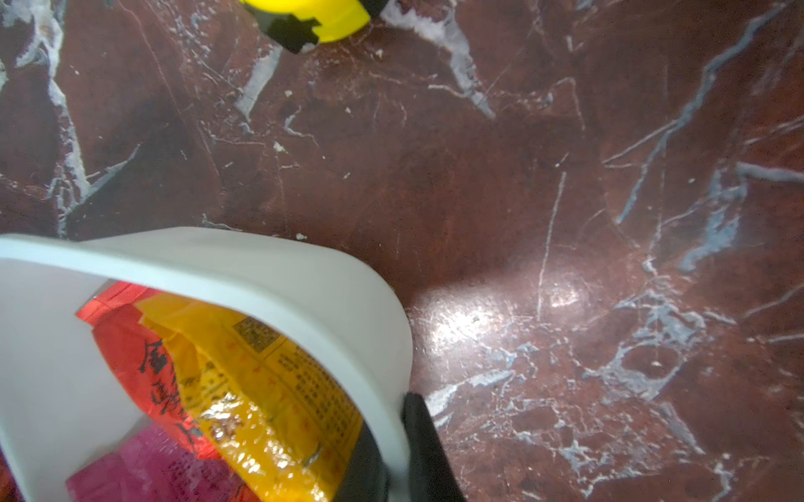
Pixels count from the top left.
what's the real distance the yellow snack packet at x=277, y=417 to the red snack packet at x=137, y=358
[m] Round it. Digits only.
0.09

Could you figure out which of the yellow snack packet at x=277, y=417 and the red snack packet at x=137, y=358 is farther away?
red snack packet

